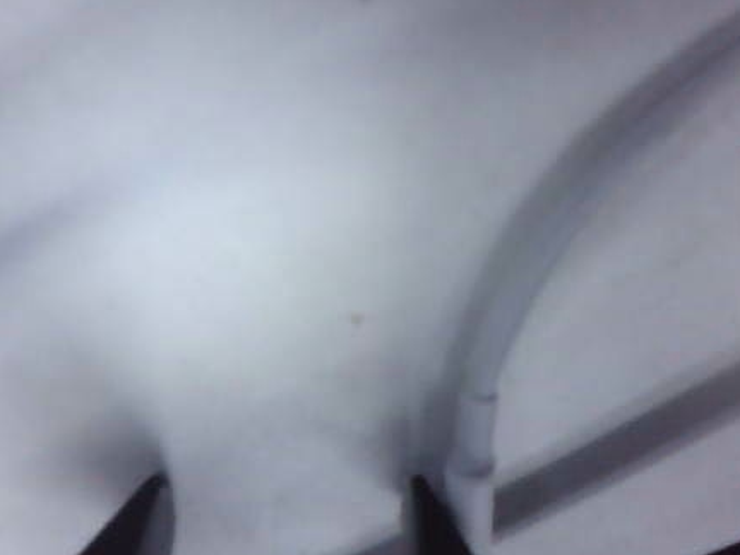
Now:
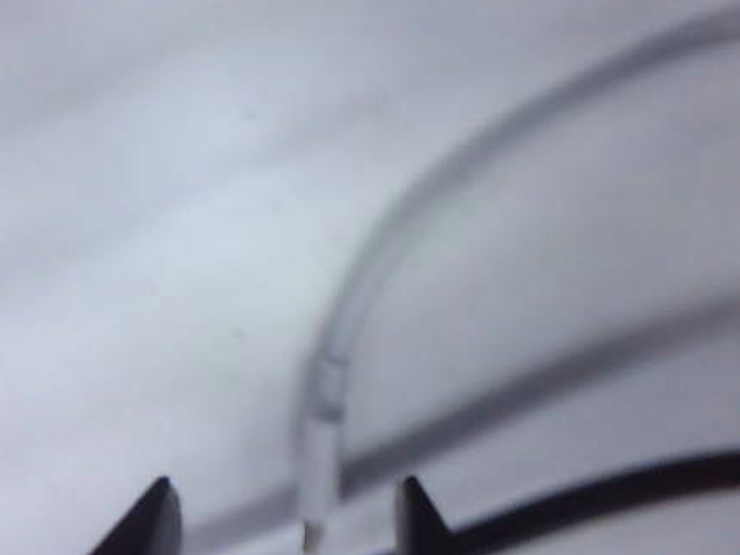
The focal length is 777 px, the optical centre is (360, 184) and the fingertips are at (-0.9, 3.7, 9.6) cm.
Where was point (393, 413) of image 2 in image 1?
[542, 439]
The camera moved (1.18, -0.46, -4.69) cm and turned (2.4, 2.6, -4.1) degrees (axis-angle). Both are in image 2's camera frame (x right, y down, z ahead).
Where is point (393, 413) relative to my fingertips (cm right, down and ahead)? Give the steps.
Match in image 1: (542, 439)
Lens distortion: small
With the camera's turn undone = (542, 439) rotated by (-2.4, -2.6, 4.1) degrees = (488, 484)
Disparity in x = 488 − 393 = 95 px
Pixels from centre = 488 − 360 = 128 px
Depth = (focal length × move right − pixels from centre × move ahead) ÷ disparity = (777 × 1.18 − 128 × (-4.69)) ÷ 95 = (916.86 − (-600.32)) ÷ 95 = 1517.18 ÷ 95 = 16.0 cm
Right of the camera = (x − centre x) × depth ÷ focal length = (393 − 360) × 16.0 ÷ 777 = 0.7 cm
Down from the camera = (y − centre y) × depth ÷ focal length = (413 − 184) × 16.0 ÷ 777 = 4.7 cm
From the fingertips = (right, down, depth) − fingertips = (0.7, 4.7, 16.0) − (-0.9, 3.7, 9.6) = (1.6, 1.0, 6.4) cm
Is that point where the fingertips would close? no
